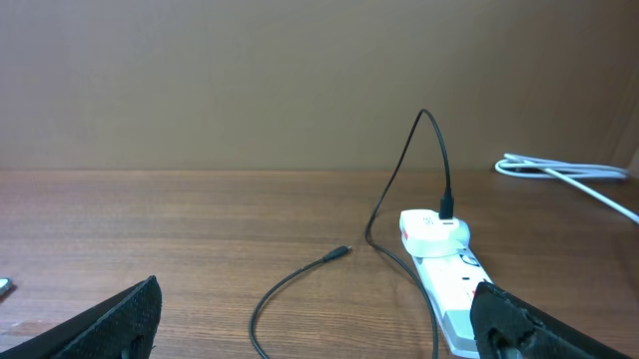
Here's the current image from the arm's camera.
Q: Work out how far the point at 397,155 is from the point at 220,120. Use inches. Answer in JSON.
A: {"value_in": 13}
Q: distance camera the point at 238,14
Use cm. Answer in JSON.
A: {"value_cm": 52}
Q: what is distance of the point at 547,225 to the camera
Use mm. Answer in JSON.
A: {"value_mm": 443}
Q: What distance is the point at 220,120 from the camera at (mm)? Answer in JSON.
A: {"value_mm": 603}
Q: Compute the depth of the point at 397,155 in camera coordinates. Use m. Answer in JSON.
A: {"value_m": 0.61}
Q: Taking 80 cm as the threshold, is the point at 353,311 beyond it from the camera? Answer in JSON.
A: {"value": false}
